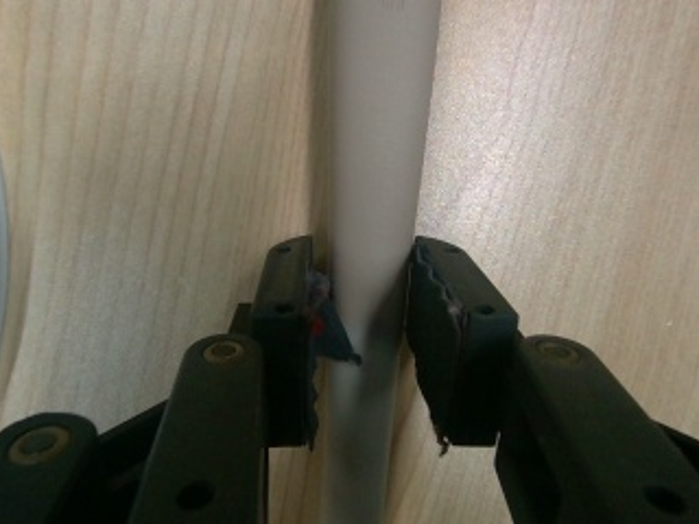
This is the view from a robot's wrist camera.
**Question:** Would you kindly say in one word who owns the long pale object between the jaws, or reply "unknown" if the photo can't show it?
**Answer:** Unknown

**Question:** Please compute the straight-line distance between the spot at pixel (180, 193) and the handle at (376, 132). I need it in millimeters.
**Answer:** 53 mm.

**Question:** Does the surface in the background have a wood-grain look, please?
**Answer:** Yes, it does.

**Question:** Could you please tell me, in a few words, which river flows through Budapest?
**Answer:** The Danube River

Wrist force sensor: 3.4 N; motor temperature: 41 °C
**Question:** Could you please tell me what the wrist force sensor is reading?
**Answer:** The wrist force sensor is reading 3.4 N.

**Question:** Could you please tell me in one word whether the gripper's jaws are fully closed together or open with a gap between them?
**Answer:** Open

